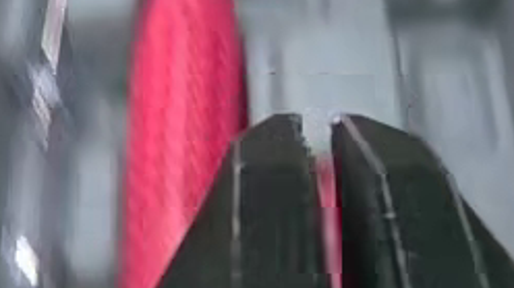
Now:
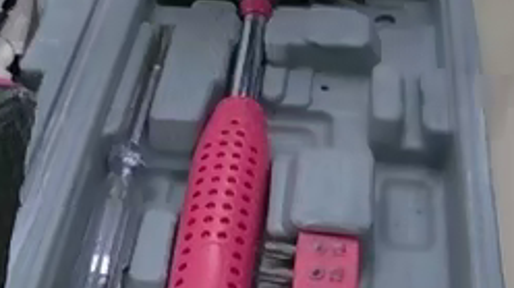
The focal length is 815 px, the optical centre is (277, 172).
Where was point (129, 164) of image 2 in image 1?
[42, 91]
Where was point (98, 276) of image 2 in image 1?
[19, 273]
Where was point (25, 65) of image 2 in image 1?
out of view
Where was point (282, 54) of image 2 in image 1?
out of view
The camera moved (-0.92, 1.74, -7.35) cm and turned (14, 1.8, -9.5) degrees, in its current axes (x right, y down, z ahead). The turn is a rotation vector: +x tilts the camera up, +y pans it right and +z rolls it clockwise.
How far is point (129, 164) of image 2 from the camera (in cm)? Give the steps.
In image 1: (42, 91)
Lens distortion: small
With the camera's turn undone = (42, 91) rotated by (-14, -1.8, 9.5) degrees = (14, 250)
Parallax in x = 14 - 129 = -115 px
Pixels from centre = 14 - 277 = -263 px
Depth = (focal length * move right - pixels from centre * move ahead) / parallax = (815 * (-0.92) - (-263) * (-7.35)) / (-115) = (-749.8 - 1933.05) / (-115) = -2682.85 / (-115) = 23.3 cm
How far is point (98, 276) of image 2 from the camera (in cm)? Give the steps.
In image 1: (19, 273)
Lens distortion: small
With the camera's turn undone = (19, 273) rotated by (-14, -1.8, 9.5) degrees = (-56, 436)
Parallax in y = 436 - 276 = 160 px
Pixels from centre = 436 - 172 = 264 px
Depth = (focal length * move down - pixels from centre * move ahead) / parallax = (815 * 1.74 - 264 * (-7.35)) / 160 = (1418.1 - (-1940.4)) / 160 = 3358.5 / 160 = 21.0 cm
